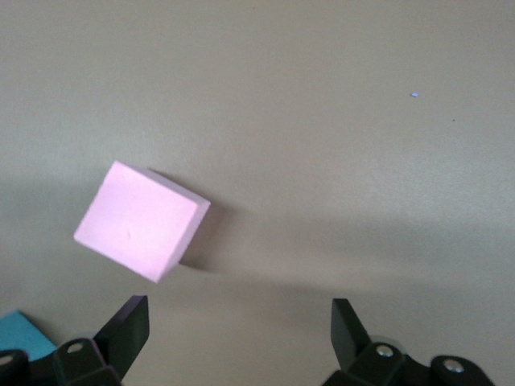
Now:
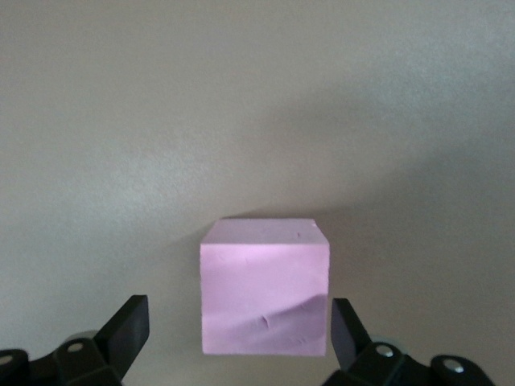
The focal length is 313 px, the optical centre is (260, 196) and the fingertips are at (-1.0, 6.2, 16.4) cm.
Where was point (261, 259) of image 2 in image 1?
[150, 192]
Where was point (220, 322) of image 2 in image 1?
[98, 221]
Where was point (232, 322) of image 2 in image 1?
[106, 225]
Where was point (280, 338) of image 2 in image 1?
[132, 253]
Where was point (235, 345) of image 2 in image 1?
[98, 242]
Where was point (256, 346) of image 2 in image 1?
[112, 250]
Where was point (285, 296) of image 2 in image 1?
[151, 224]
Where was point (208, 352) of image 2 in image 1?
[77, 238]
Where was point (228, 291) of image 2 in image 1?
[116, 202]
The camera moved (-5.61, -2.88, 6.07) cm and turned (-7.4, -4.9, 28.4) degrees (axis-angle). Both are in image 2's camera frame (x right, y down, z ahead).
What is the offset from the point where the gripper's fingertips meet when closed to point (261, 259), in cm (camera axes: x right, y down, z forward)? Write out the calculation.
In image 1: (150, 192)
Lens distortion: small
Corrected for the turn = (150, 192) rotated by (7.4, 4.9, -28.4) degrees = (180, 199)
Disparity in x = 180 - 261 = -81 px
Pixels from centre = 180 - 260 = -80 px
Depth = (focal length * move right - pixels from centre * move ahead) / disparity = (313 * (-5.61) - (-80) * 6.07) / (-81) = (-1755.93 - (-485.6)) / (-81) = -1270.33 / (-81) = 15.7 cm
Right of the camera = (x - centre x) * depth / focal length = (261 - 260) * 15.7 / 313 = 0.1 cm
Down from the camera = (y - centre y) * depth / focal length = (259 - 196) * 15.7 / 313 = 3.2 cm
Offset = (right, down, depth) - fingertips = (0.1, 3.2, 15.7) - (-1.0, 6.2, 16.4) = (1.1, -3.0, -0.7) cm
If I closed now, would that point be between the fingertips? no
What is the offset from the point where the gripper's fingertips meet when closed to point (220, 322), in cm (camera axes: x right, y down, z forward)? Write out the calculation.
In image 1: (98, 221)
Lens distortion: small
Corrected for the turn = (98, 221) rotated by (7.4, 4.9, -28.4) degrees = (152, 246)
Disparity in y = 246 - 322 = -76 px
Pixels from centre = 246 - 196 = 50 px
Depth = (focal length * move down - pixels from centre * move ahead) / disparity = (313 * (-2.88) - 50 * 6.07) / (-76) = (-901.44 - 303.5) / (-76) = -1204.94 / (-76) = 15.9 cm
Right of the camera = (x - centre x) * depth / focal length = (220 - 260) * 15.9 / 313 = -2.0 cm
Down from the camera = (y - centre y) * depth / focal length = (322 - 196) * 15.9 / 313 = 6.4 cm
Offset = (right, down, depth) - fingertips = (-2.0, 6.4, 15.9) - (-1.0, 6.2, 16.4) = (-1.0, 0.2, -0.5) cm
If I closed now, would that point be between the fingertips? yes
